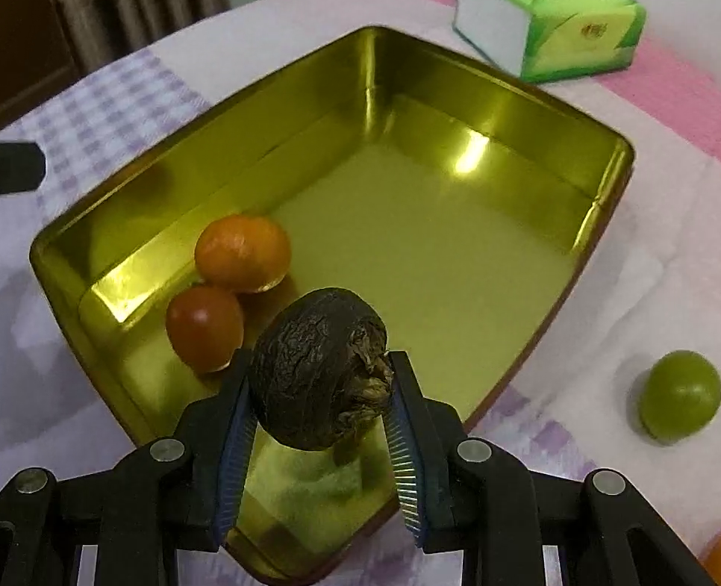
**The spot at <19, 286> nearer to the lens than the spot at <347, 339>?**
No

**Quick one: depth of the spot at <419, 562>? A rough figure will do.**
Estimated at 15 cm.

**Distance from camera to the spot at <123, 343>: does it exceed 13 cm?**
Yes

**I'd like the distance from the camera to the spot at <273, 148>. A rough figure will do.**
The spot at <273, 148> sits about 25 cm away.

**If I'm looking through this camera, how far away is the spot at <350, 46>? A rough figure will do.**
Maybe 25 cm.

**Compute the depth of the spot at <267, 59> in camera coordinates. A rough figure will do.**
31 cm.

**If I drew a straight line from the spot at <347, 339> to the spot at <19, 286>, how long would it be? A rough figure will do.**
Best guess: 22 cm.

